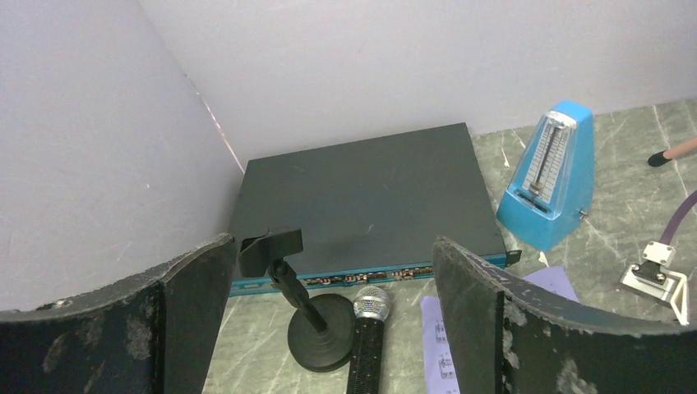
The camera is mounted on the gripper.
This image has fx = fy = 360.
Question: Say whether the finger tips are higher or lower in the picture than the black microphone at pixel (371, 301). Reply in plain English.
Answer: The finger tips are higher in the picture.

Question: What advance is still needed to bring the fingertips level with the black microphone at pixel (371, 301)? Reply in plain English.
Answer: Approx. 11.2 cm.

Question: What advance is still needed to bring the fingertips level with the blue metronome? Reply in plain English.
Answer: Approx. 21.9 cm.

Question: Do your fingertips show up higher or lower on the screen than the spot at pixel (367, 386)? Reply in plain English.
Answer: In the image, the fingertips appear higher than the spot at pixel (367, 386).

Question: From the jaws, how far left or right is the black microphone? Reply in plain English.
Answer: Close to 3.6 cm right.

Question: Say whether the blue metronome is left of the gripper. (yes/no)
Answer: no

